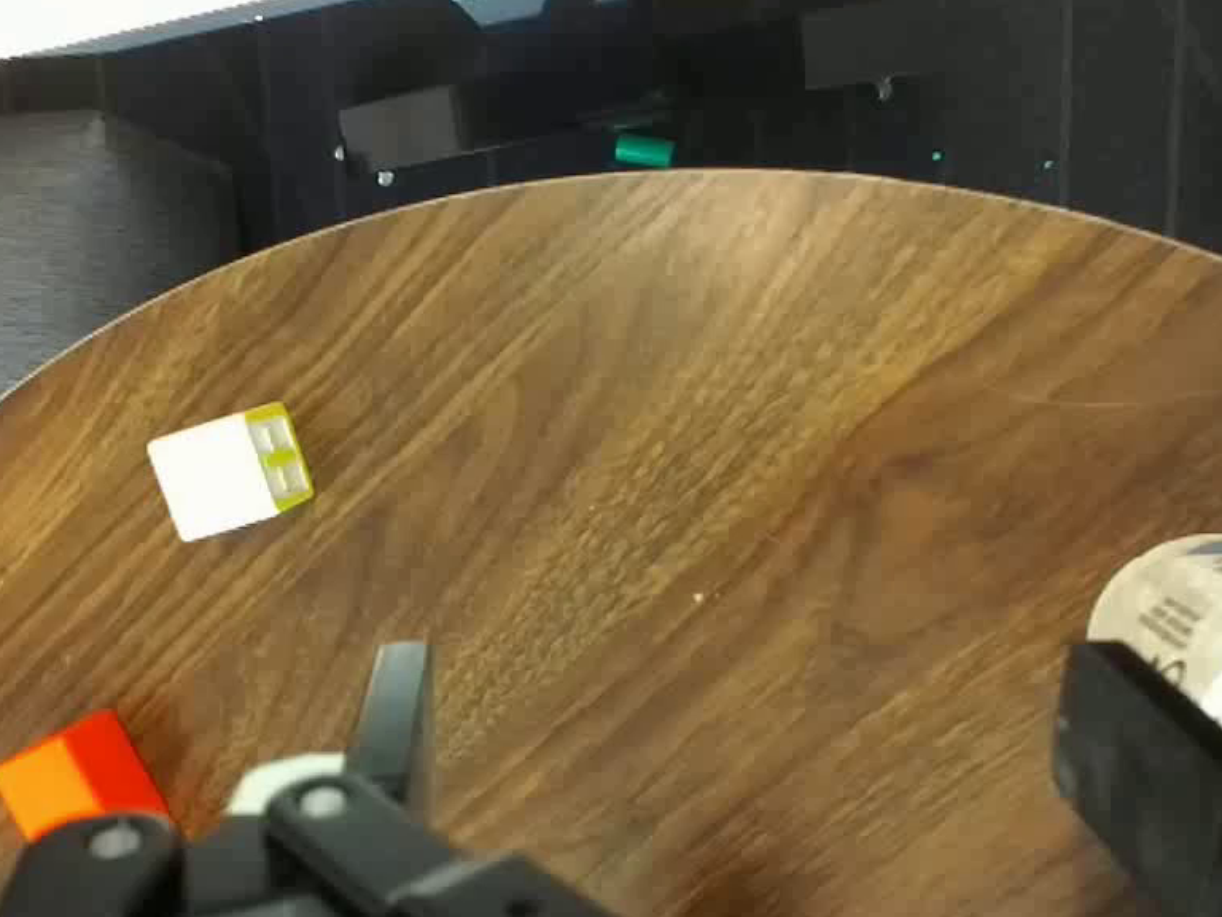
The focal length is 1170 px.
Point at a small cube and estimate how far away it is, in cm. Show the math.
Position in the image: (221, 476)
Opposite edges: (163, 494), (299, 451)
Apparent size = sqrt((299 - 163)^2 + (494 - 451)^2) = 143 px
Actual size: about 4.0 cm
Depth = focal length * actual size / apparent size = 1170 * 4.0 / 143 = 32.7 cm
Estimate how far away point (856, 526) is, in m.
0.326
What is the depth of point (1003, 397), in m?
0.312
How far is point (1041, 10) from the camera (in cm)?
122.4
